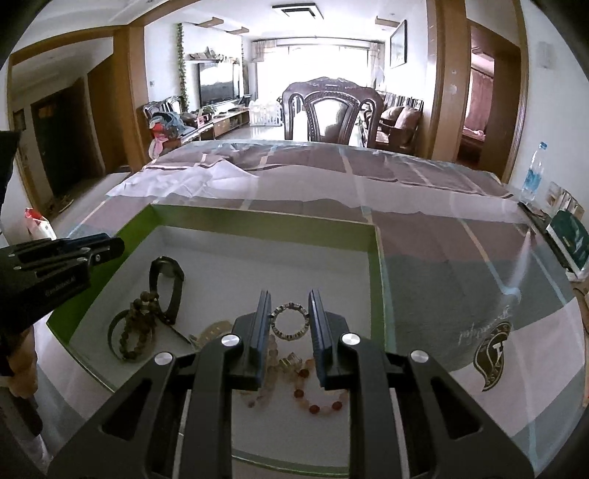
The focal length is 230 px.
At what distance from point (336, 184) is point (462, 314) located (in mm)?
317

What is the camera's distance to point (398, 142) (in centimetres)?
219.2

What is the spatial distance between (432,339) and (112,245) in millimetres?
316

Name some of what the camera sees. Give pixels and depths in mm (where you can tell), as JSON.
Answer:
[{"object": "dark watch", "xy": [168, 279], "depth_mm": 245}, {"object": "small stone-set ring", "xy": [289, 320]}, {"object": "carved wooden chair", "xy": [331, 110], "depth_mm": 878}, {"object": "striped tablecloth", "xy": [459, 265], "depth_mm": 260}]

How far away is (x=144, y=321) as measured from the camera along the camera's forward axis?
0.598 ft

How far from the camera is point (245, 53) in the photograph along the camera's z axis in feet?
13.65

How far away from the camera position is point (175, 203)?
39.5 cm

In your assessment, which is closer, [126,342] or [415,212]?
[126,342]

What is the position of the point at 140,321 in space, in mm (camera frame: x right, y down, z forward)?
(-154, 83, 182)

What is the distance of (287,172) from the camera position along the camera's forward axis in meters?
0.47

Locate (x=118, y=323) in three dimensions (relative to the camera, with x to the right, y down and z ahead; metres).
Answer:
(-0.195, 0.094, 0.187)

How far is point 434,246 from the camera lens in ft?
0.96

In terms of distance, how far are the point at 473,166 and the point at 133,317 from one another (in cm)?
416.9

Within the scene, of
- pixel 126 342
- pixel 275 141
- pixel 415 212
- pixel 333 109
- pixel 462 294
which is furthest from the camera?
pixel 333 109

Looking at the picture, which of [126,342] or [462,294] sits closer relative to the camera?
[126,342]

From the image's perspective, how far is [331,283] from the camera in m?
0.24

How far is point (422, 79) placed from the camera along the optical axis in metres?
1.81

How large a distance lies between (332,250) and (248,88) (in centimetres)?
614.2
